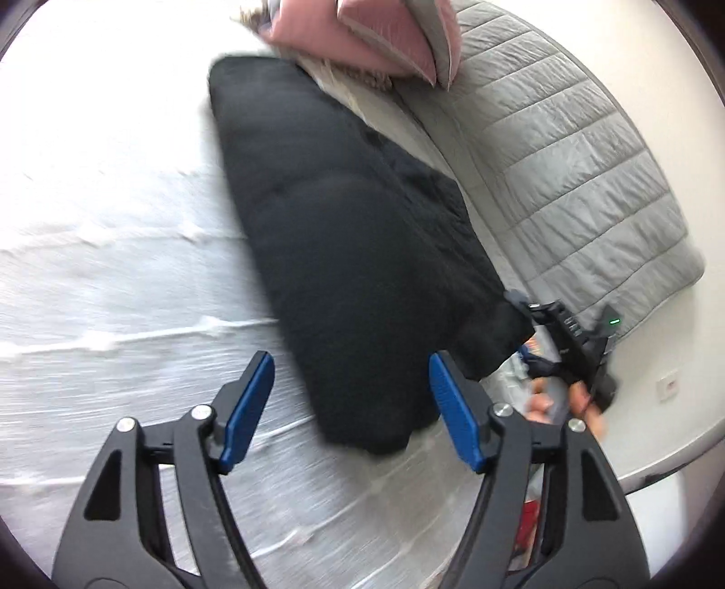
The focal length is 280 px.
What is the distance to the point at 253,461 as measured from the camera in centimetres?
12.5

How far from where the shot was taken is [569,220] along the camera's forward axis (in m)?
0.55

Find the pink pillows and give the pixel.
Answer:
(385, 37)

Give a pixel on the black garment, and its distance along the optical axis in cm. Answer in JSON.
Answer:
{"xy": [357, 253], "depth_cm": 14.8}

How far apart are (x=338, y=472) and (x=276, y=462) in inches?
1.73

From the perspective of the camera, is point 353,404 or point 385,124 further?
point 385,124

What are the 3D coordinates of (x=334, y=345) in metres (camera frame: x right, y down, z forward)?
(-0.009, 0.029, 0.141)

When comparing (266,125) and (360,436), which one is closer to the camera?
(360,436)

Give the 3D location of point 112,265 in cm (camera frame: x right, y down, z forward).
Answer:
(-13.9, -1.4, 11.8)

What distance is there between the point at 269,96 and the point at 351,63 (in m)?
0.65

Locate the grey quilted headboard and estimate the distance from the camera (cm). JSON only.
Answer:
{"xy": [566, 158], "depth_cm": 53.1}

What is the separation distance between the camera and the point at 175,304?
0.453ft

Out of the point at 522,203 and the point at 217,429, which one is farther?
the point at 522,203

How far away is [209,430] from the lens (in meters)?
0.07

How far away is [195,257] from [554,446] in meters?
0.20

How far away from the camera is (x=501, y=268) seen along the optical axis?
0.60 meters

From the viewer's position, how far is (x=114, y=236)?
125 mm

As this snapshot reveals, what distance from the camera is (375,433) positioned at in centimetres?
14.1

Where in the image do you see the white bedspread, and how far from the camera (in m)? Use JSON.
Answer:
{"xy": [114, 280], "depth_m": 0.116}

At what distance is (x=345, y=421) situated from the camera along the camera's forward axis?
0.14m

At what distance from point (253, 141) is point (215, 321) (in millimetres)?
123
